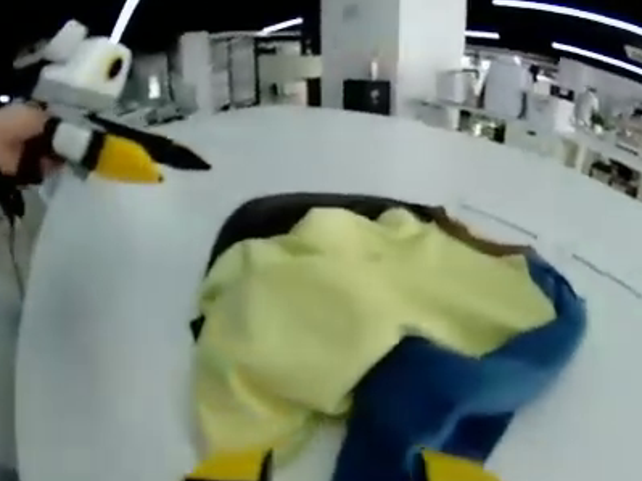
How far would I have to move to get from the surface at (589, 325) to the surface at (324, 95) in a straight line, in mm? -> 3542 millimetres
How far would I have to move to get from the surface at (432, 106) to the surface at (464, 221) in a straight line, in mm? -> 2823 millimetres
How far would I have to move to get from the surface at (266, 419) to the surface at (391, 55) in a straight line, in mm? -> 3028 millimetres
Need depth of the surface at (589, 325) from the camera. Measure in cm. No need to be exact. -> 23 centimetres
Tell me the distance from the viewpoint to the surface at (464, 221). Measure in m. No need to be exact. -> 0.41 metres
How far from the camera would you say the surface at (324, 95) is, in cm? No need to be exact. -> 337 centimetres
